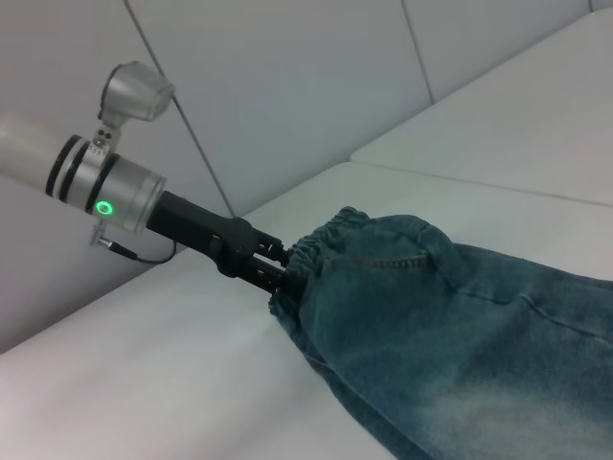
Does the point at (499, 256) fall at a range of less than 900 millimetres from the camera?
Yes
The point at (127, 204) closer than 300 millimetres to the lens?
No
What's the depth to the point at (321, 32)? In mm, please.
843
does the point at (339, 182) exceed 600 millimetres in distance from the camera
Yes
